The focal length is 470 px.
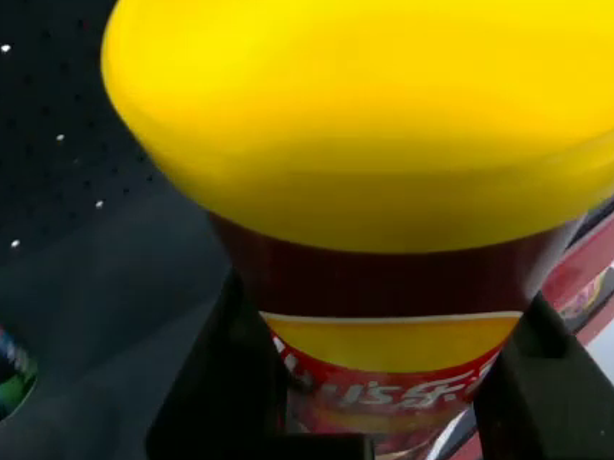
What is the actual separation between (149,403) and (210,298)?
85mm

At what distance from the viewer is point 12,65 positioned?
1.153ft

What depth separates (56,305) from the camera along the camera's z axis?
376mm

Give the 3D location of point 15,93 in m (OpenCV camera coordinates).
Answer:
(-0.217, -0.102, 0.362)

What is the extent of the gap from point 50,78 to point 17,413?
0.243m

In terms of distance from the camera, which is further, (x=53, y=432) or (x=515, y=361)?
(x=53, y=432)

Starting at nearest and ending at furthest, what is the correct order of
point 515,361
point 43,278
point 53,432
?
point 515,361, point 53,432, point 43,278

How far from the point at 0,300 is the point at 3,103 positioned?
154 mm

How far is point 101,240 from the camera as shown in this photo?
42.2cm

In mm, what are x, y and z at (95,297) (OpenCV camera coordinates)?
(-165, 53, 377)

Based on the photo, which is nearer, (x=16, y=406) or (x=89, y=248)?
(x=16, y=406)

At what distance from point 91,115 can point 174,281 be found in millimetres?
157

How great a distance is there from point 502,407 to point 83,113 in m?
0.405

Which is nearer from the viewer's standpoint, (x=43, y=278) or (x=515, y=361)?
(x=515, y=361)

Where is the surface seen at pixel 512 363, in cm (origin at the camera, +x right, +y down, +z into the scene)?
(3.5, 2.3, 7.7)

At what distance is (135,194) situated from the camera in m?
0.455

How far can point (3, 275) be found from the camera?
40.9 cm

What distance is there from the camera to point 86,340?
0.351 meters

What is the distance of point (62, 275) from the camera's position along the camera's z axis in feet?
1.312

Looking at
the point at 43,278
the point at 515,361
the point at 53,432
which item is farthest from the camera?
the point at 43,278

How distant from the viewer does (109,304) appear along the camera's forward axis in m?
0.371

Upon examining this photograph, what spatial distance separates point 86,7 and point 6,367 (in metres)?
0.260

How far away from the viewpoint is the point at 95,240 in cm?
42.4
